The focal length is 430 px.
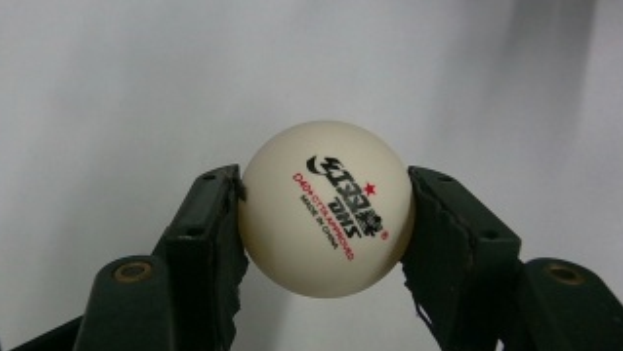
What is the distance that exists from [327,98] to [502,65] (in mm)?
83

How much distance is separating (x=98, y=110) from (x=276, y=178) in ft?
0.437

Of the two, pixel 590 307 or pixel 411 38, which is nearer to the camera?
pixel 590 307

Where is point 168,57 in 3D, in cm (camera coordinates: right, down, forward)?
(-6.3, -5.2, 18.3)

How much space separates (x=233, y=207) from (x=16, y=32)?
162 millimetres

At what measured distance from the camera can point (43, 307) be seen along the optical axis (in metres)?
0.155

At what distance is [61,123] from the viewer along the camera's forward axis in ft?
0.562

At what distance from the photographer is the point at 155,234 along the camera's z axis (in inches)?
6.55

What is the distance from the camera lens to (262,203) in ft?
0.248

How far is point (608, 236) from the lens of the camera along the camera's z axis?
0.621 ft

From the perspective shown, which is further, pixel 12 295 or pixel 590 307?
pixel 12 295

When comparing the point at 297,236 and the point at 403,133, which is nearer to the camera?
the point at 297,236

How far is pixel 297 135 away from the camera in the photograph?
0.262 ft

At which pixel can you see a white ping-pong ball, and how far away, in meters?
(325, 209), 0.071 meters

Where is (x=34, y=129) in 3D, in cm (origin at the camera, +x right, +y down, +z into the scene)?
(-11.6, -1.9, 16.9)

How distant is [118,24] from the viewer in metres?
0.183

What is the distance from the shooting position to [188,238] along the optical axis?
0.067m

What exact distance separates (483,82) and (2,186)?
0.210 meters
